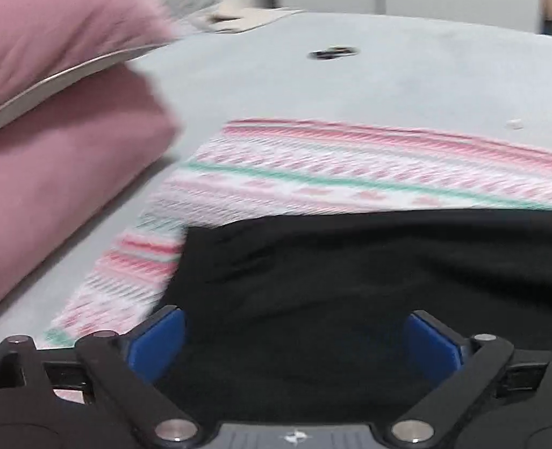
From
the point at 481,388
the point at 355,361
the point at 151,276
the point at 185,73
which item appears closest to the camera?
the point at 481,388

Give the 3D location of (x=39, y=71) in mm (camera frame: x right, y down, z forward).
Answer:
(-255, -160, 350)

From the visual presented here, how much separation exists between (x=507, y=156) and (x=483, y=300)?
23.2 centimetres

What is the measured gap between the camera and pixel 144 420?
63 mm

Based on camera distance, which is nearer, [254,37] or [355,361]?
[355,361]

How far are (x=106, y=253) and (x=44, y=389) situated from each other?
0.367 meters

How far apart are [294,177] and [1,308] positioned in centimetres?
37.7

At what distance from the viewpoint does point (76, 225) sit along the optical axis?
43.7 cm

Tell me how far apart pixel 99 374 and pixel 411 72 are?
2.453ft

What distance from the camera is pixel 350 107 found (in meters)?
0.590

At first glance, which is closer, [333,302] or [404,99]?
[333,302]

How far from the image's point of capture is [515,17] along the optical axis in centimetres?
147.5

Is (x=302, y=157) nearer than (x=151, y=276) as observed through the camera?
No

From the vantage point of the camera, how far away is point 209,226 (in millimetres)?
420

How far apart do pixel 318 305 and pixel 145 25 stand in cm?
37.4

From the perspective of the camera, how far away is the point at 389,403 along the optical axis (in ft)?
0.808

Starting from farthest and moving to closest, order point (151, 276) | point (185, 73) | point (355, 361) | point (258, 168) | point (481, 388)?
point (185, 73) > point (258, 168) > point (151, 276) > point (355, 361) > point (481, 388)

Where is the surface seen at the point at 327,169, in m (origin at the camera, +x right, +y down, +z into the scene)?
(0.060, -0.064, 0.466)

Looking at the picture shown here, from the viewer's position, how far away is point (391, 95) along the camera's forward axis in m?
0.612

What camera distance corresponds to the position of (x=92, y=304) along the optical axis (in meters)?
0.356

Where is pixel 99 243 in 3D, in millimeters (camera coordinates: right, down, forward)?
(-203, 23, 428)

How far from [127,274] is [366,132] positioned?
1.156 ft

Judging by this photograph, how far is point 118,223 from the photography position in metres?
0.450
